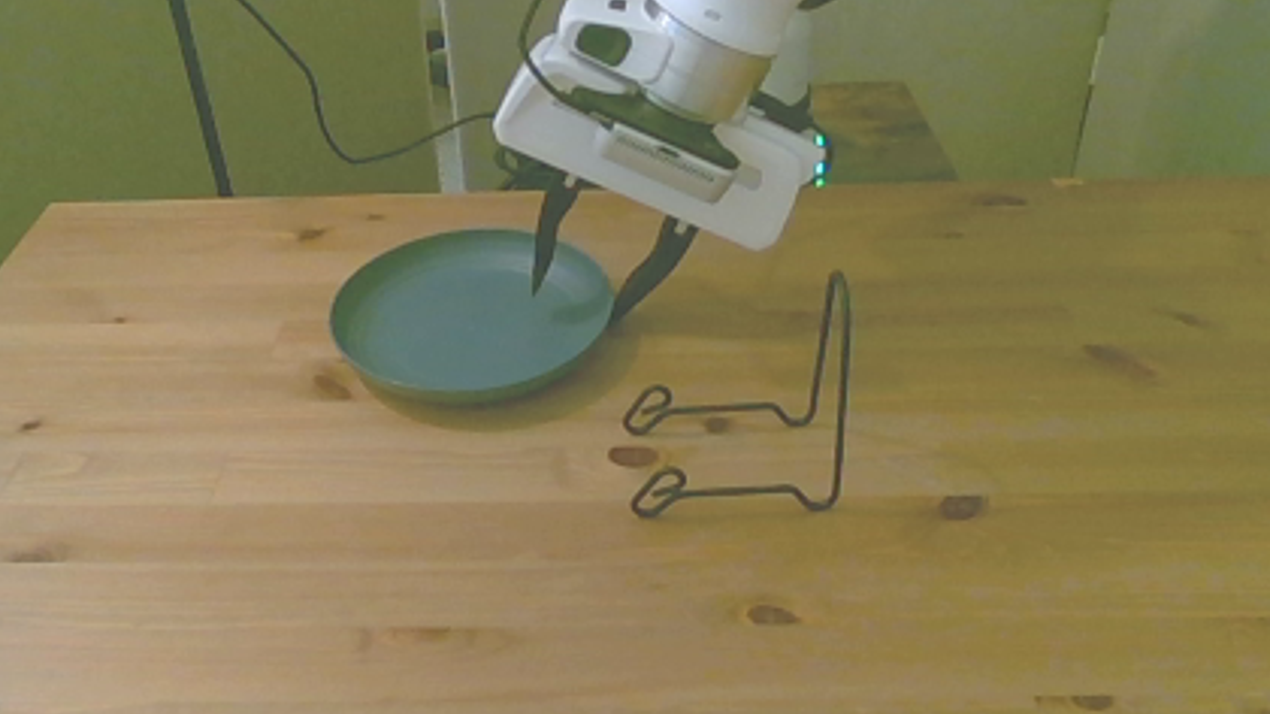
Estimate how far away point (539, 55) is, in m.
0.71
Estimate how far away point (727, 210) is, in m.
0.75
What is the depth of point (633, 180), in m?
0.75
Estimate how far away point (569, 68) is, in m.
0.71
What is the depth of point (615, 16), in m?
0.70
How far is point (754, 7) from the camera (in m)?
0.67
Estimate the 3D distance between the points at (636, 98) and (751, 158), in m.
0.08
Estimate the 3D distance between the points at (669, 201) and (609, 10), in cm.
12.8
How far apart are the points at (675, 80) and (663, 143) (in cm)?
5.9
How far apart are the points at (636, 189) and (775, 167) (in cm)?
8.9
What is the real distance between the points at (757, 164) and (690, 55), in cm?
9.6
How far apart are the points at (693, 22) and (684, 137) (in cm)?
8.5
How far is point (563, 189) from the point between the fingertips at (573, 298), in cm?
9.0
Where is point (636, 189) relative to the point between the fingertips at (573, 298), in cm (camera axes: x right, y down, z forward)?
4.1, -7.1, -6.6
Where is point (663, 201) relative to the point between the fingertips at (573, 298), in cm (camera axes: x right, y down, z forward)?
5.9, -6.4, -6.4
